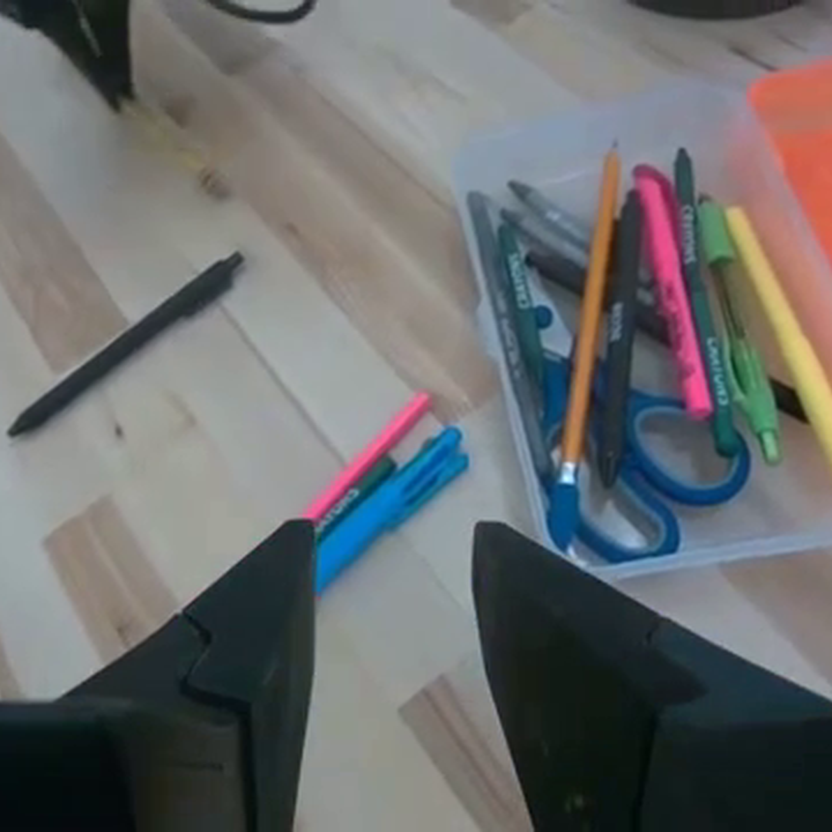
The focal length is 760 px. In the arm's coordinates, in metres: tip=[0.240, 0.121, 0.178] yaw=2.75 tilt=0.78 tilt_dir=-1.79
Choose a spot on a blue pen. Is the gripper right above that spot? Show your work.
Blue pen: at (437, 463)
Where the gripper would land: (435, 671)
Offset right in the image ≈ 0.006 m
Offset up in the image ≈ 0.082 m
Image right, in the arm's axes = (cos(yaw), sin(yaw)) = (cos(2.75), sin(2.75)) = (-0.924, 0.382)
Image up, in the arm's axes = (-sin(yaw), cos(yaw)) = (-0.382, -0.924)
Move = offset right × image right + offset up × image up = 0.006 × (-0.924, 0.382) + 0.082 × (-0.382, -0.924) = (-0.037, -0.073) m
Target = tip + move = (0.240, 0.121) + (-0.037, -0.073) = (0.203, 0.048) m
Distance to move = √((-0.037)² + (-0.073)²) = 0.082 m
Lined up (within 0.02 m)? 0.082 ≥ 0.02, so no
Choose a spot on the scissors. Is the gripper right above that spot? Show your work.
Scissors: at (652, 486)
Where the gripper would land: (435, 671)
Offset right in the image ≈ 0.088 m
Offset up in the image ≈ 0.067 m
Image right, in the arm's axes = (cos(yaw), sin(yaw)) = (cos(2.75), sin(2.75)) = (-0.924, 0.382)
Image up, in the arm's axes = (-sin(yaw), cos(yaw)) = (-0.382, -0.924)
Move = offset right × image right + offset up × image up = 0.088 × (-0.924, 0.382) + 0.067 × (-0.382, -0.924) = (-0.107, -0.028) m
Target = tip + move = (0.240, 0.121) + (-0.107, -0.028) = (0.133, 0.093) m
Distance to move = √((-0.107)² + (-0.028)²) = 0.111 m
Lined up (within 0.02 m)? 0.111 ≥ 0.02, so no
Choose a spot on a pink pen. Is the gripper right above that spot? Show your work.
Pink pen: at (652, 192)
Where the gripper would land: (435, 671)
Offset right in the image ≈ 0.111 m
Offset up in the image ≈ 0.206 m
Image right, in the arm's axes = (cos(yaw), sin(yaw)) = (cos(2.75), sin(2.75)) = (-0.924, 0.382)
Image up, in the arm's axes = (-sin(yaw), cos(yaw)) = (-0.382, -0.924)
Move = offset right × image right + offset up × image up = 0.111 × (-0.924, 0.382) + 0.206 × (-0.382, -0.924) = (-0.181, -0.148) m
Target = tip + move = (0.240, 0.121) + (-0.181, -0.148) = (0.059, -0.027) m
Distance to move = √((-0.181)² + (-0.148)²) = 0.234 m
Lined up (within 0.02 m)? 0.234 ≥ 0.02, so no
